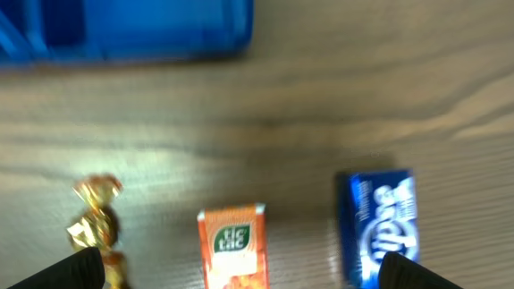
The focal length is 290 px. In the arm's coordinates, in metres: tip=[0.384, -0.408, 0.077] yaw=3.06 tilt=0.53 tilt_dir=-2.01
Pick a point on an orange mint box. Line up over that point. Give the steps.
Orange mint box: pixel (230, 226)
Where the gripper would land: (220, 229)
Error right in the image: about 0.005 m
Error up in the image: about 0.001 m
Image right, in the arm's axes = (cos(yaw), sin(yaw)) = (cos(3.06), sin(3.06)) = (-0.997, 0.082)
Image up, in the arm's axes = (-sin(yaw), cos(yaw)) = (-0.082, -0.997)
Move = error right * image right + error up * image up = 0.005 * (-0.997, 0.082) + 0.001 * (-0.082, -0.997) = (-0.005, -0.001) m
Target = tip + move = (0.384, -0.408) + (-0.005, -0.001) = (0.379, -0.409) m
Length of the move = sqrt((-0.005)^2 + (-0.001)^2) = 0.005 m
Lined up already (within 0.02 m)? 0.005 < 0.02, so yes
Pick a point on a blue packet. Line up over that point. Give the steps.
Blue packet: pixel (377, 218)
Where the gripper would land: (220, 229)
Error right in the image: about 0.086 m
Error up in the image: about 0.007 m
Image right, in the arm's axes = (cos(yaw), sin(yaw)) = (cos(3.06), sin(3.06)) = (-0.997, 0.082)
Image up, in the arm's axes = (-sin(yaw), cos(yaw)) = (-0.082, -0.997)
Move = error right * image right + error up * image up = 0.086 * (-0.997, 0.082) + 0.007 * (-0.082, -0.997) = (-0.086, 0.000) m
Target = tip + move = (0.384, -0.408) + (-0.086, 0.000) = (0.298, -0.408) m
Length of the move = sqrt((-0.086)^2 + 0.000^2) = 0.086 m
Lined up already (within 0.02 m)? 0.086 >= 0.02, so no
